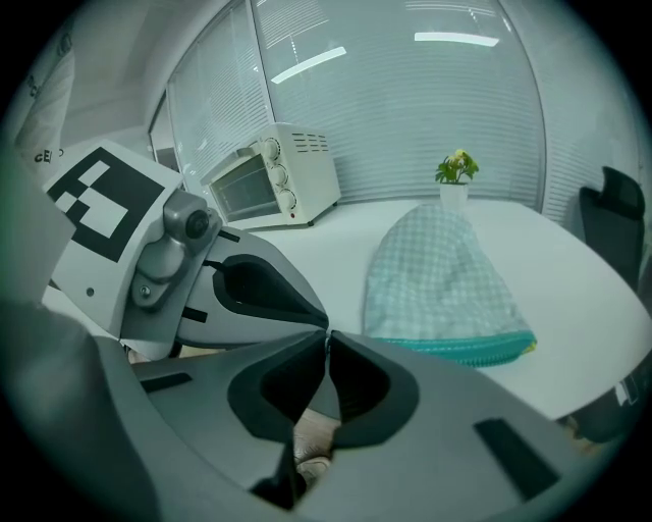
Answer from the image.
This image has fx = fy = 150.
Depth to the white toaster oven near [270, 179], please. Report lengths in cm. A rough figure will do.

34 centimeters.

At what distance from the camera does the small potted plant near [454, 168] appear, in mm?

284 millimeters.

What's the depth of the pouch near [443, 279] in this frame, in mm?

139 millimeters.

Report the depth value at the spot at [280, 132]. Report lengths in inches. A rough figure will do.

11 inches.

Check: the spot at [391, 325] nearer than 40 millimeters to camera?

No.

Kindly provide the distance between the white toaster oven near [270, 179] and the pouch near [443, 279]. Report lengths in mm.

394 millimeters.

